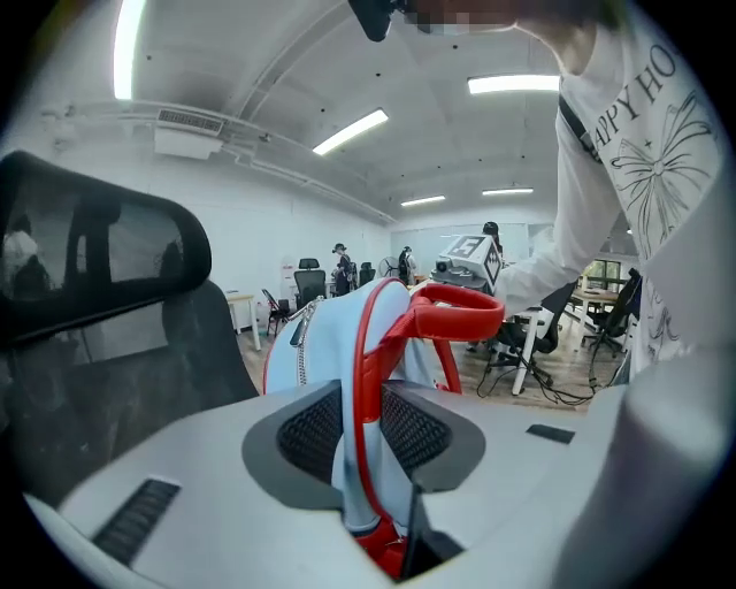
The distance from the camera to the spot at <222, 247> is 232 cm.
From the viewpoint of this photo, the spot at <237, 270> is 257 cm away.
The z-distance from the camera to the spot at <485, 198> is 427 cm.
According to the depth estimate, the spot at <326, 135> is 261 cm from the camera.
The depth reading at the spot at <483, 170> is 353 cm.
